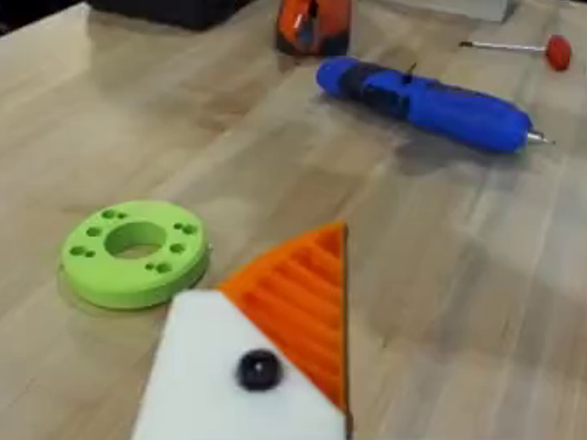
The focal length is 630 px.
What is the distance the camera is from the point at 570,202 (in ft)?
1.60

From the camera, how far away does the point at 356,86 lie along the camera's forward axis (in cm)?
58.4

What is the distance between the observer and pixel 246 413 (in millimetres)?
124

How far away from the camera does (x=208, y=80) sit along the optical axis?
0.64 m

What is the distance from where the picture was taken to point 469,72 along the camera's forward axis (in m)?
0.67

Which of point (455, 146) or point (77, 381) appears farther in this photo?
point (455, 146)

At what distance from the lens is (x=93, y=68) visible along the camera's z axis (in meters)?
0.66

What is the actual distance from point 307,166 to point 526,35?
0.41 meters

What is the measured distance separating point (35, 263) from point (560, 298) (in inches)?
13.48

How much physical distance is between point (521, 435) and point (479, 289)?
10.9 cm

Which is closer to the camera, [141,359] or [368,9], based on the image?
[141,359]

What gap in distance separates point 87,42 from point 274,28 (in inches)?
8.18

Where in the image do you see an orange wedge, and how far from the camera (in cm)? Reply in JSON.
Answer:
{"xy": [298, 312], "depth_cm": 16.0}

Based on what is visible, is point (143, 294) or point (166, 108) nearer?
point (143, 294)

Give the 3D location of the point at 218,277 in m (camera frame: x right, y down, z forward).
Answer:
(-0.048, 0.037, 0.416)

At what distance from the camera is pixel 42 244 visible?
440mm

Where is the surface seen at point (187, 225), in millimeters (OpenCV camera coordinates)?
(-69, 3, 425)

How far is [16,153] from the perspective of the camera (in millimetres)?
530
